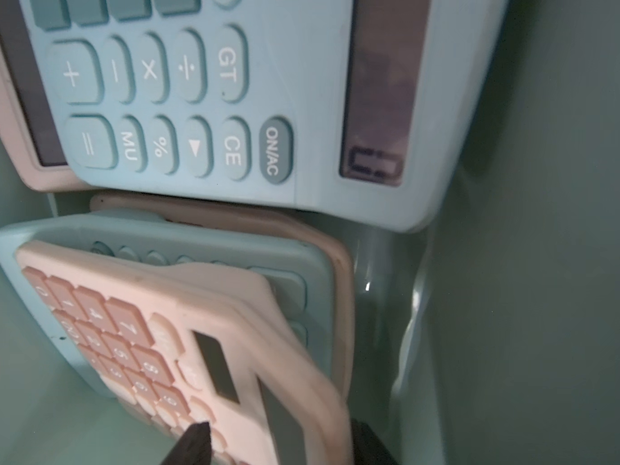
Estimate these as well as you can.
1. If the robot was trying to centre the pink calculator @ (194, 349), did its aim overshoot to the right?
Yes
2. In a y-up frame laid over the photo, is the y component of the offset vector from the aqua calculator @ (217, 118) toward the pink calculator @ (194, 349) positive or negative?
Negative
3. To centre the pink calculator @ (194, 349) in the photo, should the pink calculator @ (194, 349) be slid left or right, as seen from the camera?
Right
